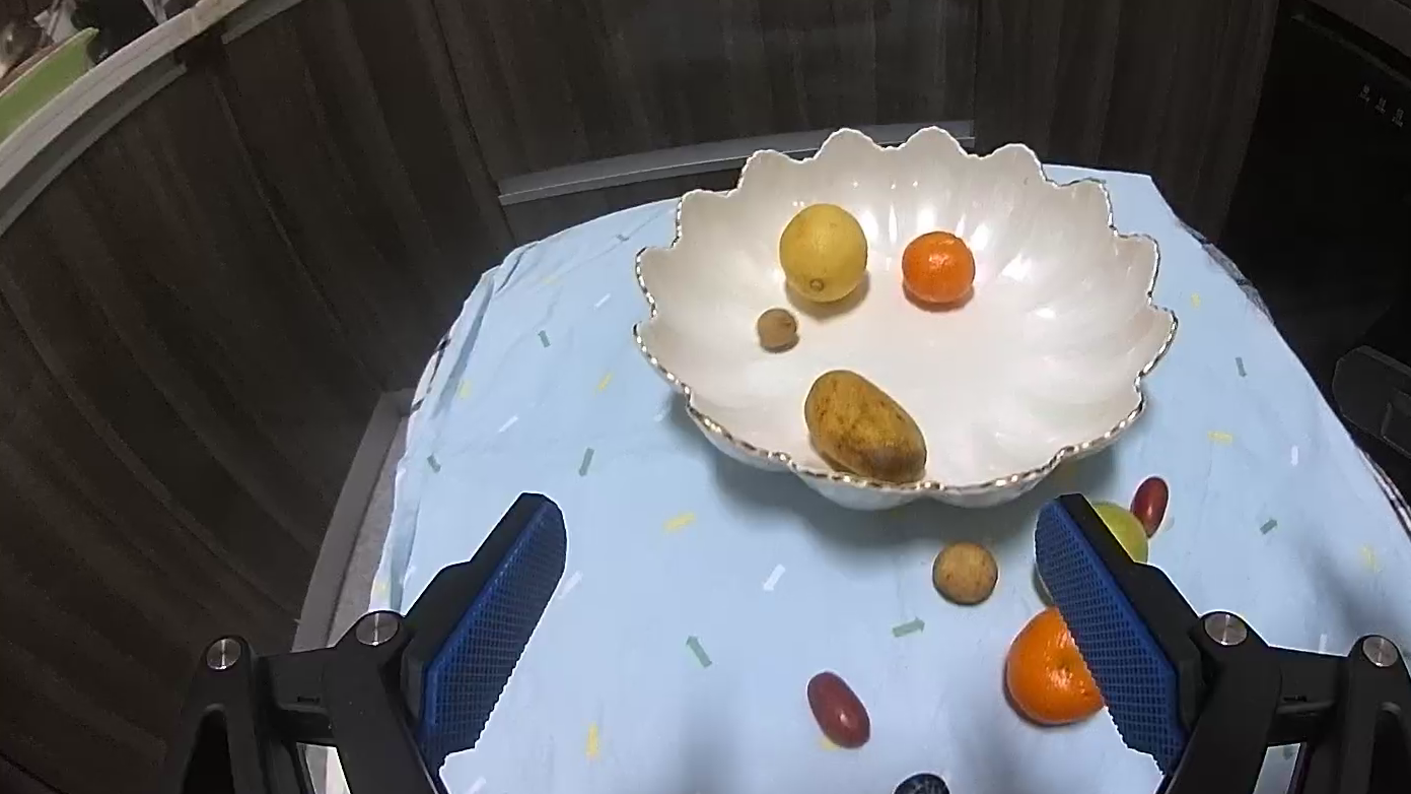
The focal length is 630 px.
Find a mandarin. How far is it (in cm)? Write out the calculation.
Pixel: (938, 270)
Edges: (938, 230), (938, 310)
Apparent size = 310 - 230 = 80 px
True size ~ 4.7 cm
Distance = focal length * true size / apparent size = 630 * 4.7 / 80 = 37.0 cm
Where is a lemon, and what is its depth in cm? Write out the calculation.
Pixel: (824, 253)
Edges: (823, 203), (823, 307)
Apparent size = 307 - 203 = 104 px
True size ~ 6.1 cm
Distance = focal length * true size / apparent size = 630 * 6.1 / 104 = 37.0 cm
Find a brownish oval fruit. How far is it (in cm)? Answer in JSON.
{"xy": [864, 427], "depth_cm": 25.8}
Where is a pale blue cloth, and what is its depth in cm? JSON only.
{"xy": [646, 613], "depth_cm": 25.0}
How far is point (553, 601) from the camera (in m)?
0.25
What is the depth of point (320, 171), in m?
0.62
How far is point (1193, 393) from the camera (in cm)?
30.6
